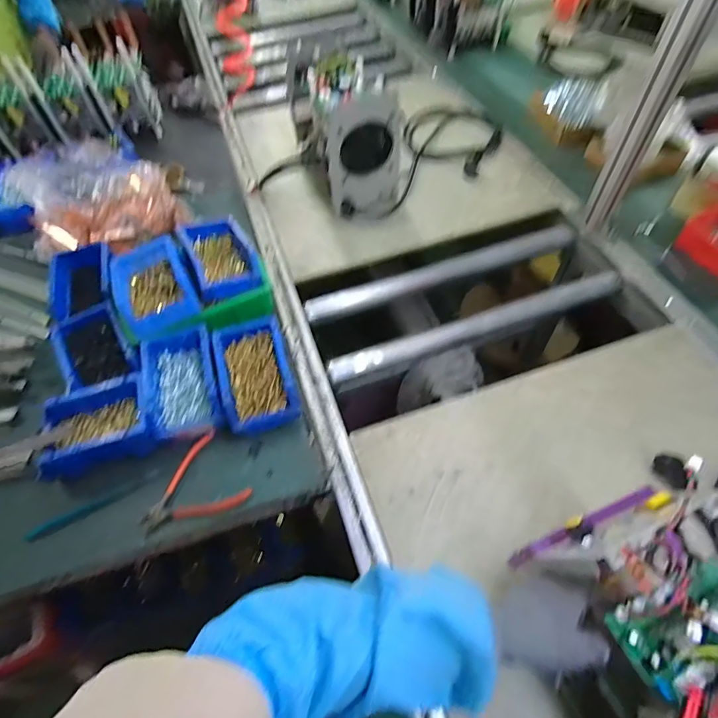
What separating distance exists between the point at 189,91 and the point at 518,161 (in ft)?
3.151

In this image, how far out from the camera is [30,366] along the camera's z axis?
0.722m

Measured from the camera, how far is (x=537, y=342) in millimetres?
1183

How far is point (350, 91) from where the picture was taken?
2.727ft

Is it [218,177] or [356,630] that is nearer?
[356,630]

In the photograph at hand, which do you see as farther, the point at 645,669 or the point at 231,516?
the point at 231,516

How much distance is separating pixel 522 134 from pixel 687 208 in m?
0.415

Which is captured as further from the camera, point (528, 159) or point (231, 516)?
point (528, 159)

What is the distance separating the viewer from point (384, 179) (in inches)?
36.03

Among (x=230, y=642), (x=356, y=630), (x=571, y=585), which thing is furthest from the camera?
(x=571, y=585)

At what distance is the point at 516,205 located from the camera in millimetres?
946

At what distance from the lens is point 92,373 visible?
672mm

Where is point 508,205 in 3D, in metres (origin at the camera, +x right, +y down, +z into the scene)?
(0.330, -0.340, 0.946)

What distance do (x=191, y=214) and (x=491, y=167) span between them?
692 mm

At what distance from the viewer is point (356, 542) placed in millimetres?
572

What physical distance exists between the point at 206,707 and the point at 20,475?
1.842ft

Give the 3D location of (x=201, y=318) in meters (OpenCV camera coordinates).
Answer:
(-0.256, -0.066, 0.693)

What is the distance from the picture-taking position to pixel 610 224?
85.7 centimetres

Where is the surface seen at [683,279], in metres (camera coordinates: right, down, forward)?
(0.604, -0.148, 0.795)

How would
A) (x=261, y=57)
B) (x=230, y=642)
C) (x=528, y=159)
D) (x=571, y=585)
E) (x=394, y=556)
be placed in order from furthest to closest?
(x=261, y=57) → (x=528, y=159) → (x=394, y=556) → (x=571, y=585) → (x=230, y=642)

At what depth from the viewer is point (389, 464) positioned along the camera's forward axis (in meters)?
0.632

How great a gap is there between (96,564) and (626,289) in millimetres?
1005

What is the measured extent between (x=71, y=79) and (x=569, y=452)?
4.582 ft
